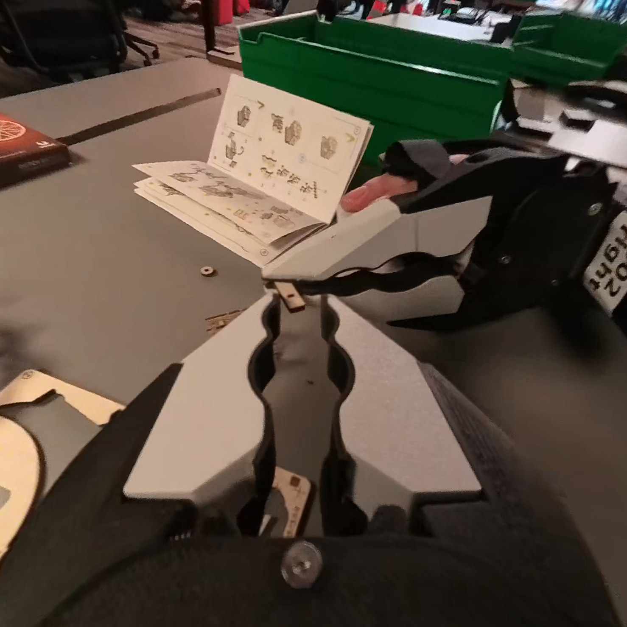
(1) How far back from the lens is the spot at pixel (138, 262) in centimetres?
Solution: 25.8
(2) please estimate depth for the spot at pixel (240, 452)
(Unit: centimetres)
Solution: 6.9
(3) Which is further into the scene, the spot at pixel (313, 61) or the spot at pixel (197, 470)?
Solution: spot at pixel (313, 61)
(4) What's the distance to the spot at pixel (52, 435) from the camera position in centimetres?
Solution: 16.3
